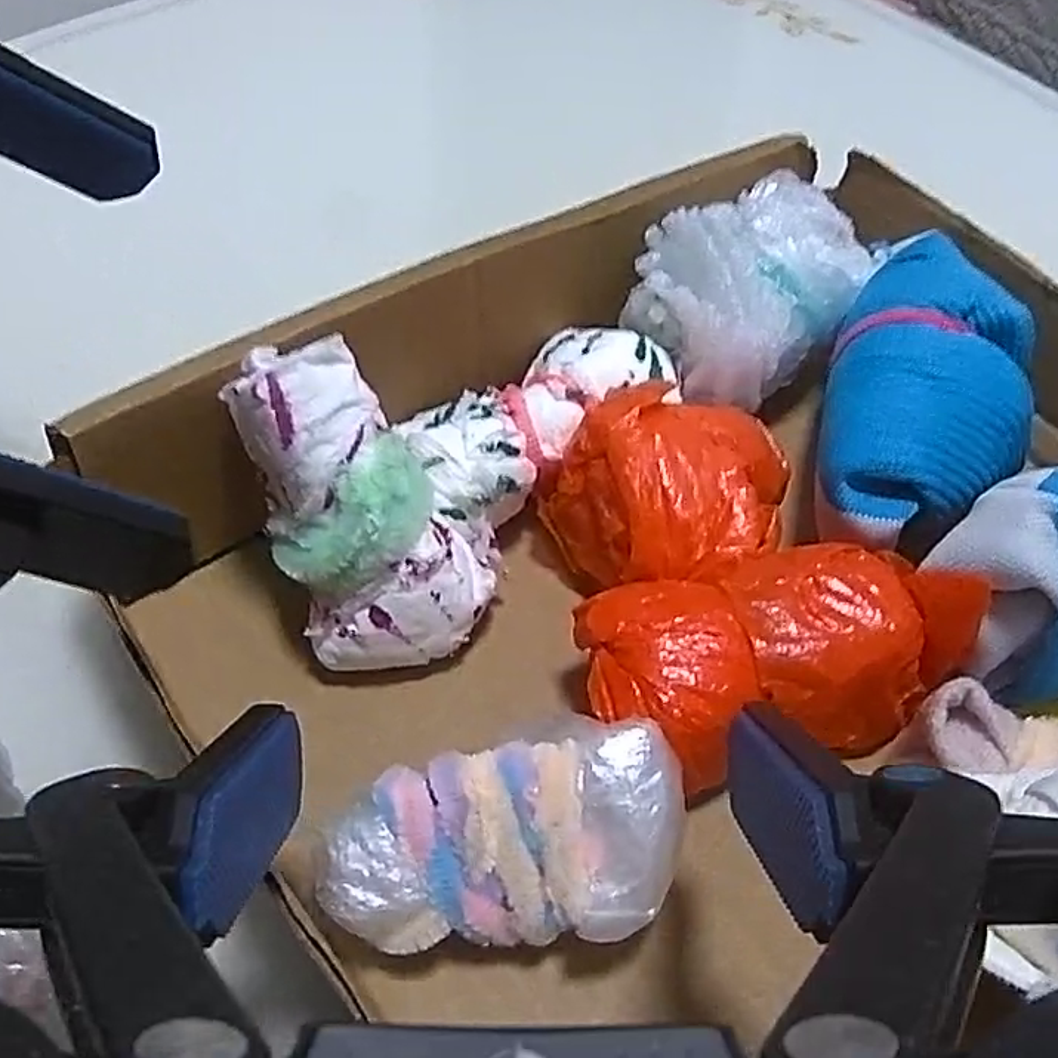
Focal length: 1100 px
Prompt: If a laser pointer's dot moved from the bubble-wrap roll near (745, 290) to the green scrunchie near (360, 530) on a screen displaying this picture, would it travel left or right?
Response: left

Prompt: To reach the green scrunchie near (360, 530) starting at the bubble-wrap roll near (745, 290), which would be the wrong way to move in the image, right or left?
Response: right

